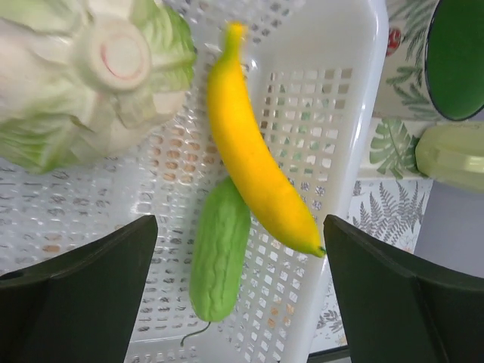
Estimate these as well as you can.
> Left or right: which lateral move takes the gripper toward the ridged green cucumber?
Left
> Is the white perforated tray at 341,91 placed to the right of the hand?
Yes
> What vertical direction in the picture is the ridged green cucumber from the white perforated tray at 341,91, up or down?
Down
